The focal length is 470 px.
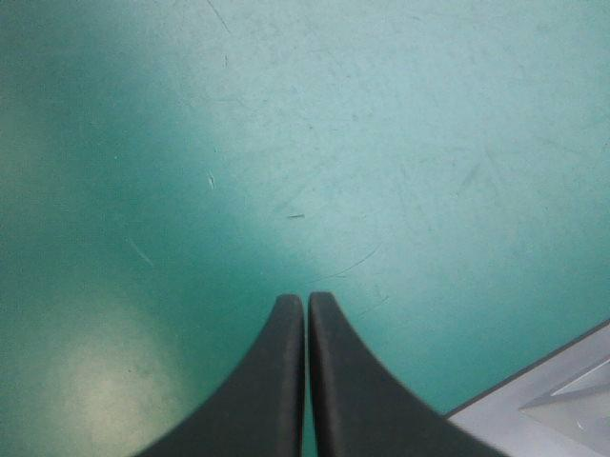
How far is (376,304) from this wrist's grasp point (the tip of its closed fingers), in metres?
0.141

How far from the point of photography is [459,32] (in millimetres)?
277

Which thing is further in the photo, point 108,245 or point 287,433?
point 108,245

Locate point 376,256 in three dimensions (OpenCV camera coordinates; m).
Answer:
(0.041, 0.028, 0.258)

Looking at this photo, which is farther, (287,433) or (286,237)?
(286,237)

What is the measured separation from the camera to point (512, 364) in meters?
0.251

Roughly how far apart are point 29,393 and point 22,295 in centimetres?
5.0

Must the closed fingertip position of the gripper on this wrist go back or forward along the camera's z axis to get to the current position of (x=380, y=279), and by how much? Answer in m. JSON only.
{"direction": "forward", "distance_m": 0.136}

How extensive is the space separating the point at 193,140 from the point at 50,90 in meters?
0.085

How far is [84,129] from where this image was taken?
26.4 cm

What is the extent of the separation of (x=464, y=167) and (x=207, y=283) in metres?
0.156

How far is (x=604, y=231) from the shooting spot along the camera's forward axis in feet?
0.861

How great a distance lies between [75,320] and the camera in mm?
249

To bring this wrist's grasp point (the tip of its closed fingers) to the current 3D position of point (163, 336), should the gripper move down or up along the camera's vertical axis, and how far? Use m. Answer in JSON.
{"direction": "down", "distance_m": 0.038}

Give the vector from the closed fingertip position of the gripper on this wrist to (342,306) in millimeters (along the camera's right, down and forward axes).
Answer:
(21, 23, 134)

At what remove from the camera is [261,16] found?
276 millimetres

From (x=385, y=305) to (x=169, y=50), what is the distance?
7.39 inches

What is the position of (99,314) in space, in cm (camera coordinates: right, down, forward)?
(-10.6, 5.8, 25.0)

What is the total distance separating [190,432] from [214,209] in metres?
0.200

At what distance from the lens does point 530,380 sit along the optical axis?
10.00 inches

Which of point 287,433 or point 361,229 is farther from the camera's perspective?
point 361,229

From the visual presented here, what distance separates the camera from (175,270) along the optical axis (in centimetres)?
25.4

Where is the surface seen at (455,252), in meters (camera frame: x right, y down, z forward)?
(0.084, 0.026, 0.259)

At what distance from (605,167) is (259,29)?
0.211 metres

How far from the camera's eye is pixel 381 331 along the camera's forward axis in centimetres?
25.2
